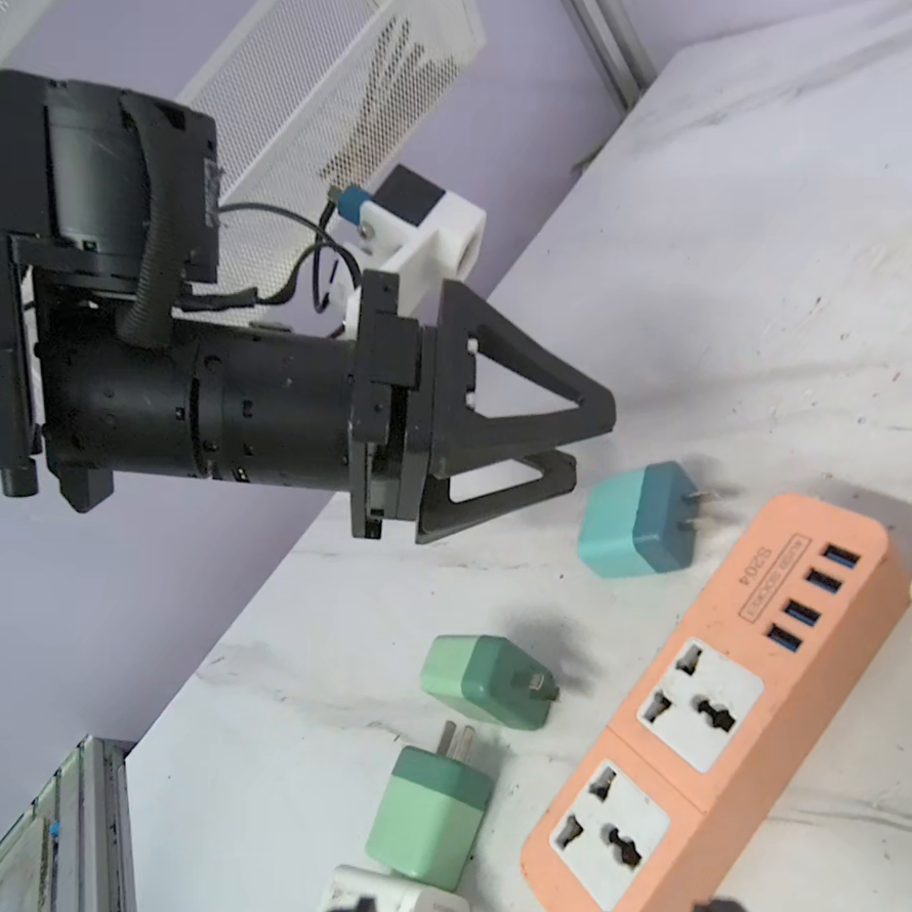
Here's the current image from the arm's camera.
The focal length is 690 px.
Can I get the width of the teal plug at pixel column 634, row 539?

1.9 inches

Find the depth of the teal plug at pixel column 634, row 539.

It's 11.4 inches away.

